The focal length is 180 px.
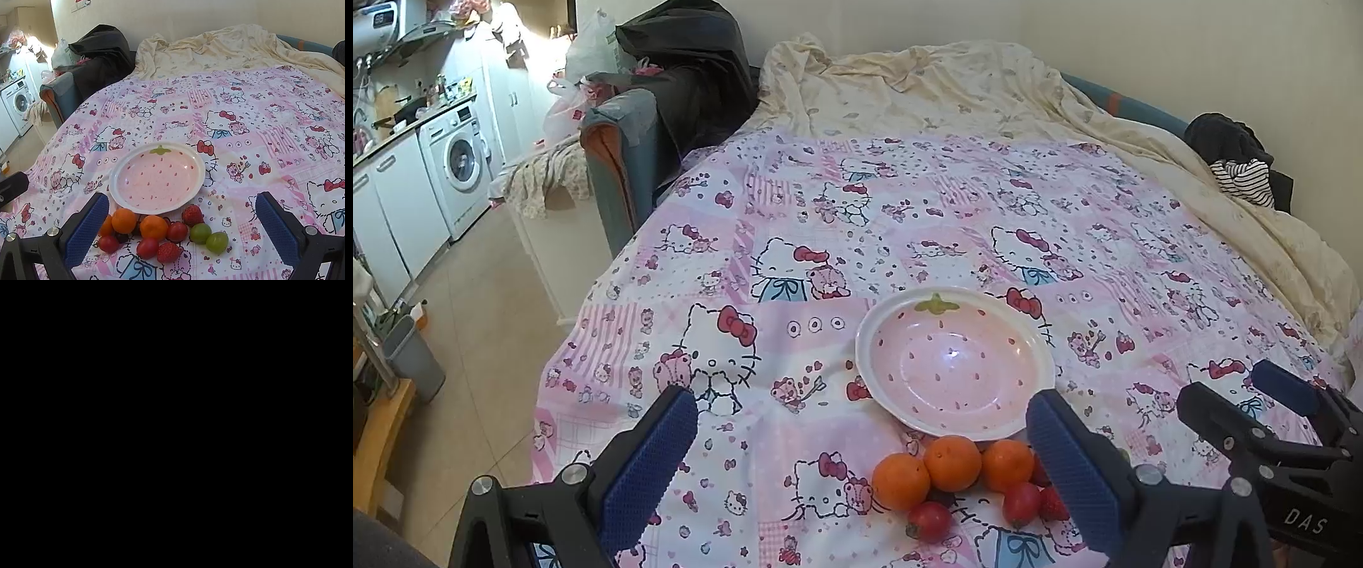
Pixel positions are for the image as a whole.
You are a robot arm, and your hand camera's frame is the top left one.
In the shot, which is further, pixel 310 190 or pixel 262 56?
pixel 262 56

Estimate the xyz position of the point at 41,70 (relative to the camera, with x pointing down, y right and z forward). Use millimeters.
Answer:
(-1254, -2392, 2368)

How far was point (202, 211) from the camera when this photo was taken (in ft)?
0.939

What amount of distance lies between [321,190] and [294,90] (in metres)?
0.513

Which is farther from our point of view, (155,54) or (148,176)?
(155,54)

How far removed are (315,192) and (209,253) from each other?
0.740ft

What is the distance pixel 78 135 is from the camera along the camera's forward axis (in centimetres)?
49.9

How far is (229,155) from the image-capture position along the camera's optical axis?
0.370 meters

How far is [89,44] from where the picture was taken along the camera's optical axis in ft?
3.598

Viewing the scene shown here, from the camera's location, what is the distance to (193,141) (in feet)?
1.389

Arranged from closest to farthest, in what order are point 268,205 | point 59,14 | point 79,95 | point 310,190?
point 268,205
point 310,190
point 79,95
point 59,14

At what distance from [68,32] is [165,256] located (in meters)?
1.988

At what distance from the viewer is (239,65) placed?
1.002 metres

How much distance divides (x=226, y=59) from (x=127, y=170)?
3.627ft

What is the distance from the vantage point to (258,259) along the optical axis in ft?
0.592

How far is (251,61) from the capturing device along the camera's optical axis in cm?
101.8

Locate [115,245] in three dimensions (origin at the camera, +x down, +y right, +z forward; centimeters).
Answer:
(16.7, -9.4, 23.6)
